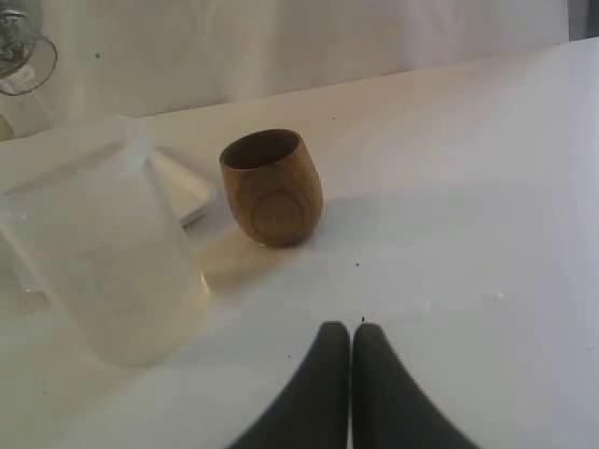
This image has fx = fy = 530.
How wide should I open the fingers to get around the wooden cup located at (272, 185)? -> 7.9 centimetres
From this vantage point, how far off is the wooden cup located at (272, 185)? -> 42.3 centimetres
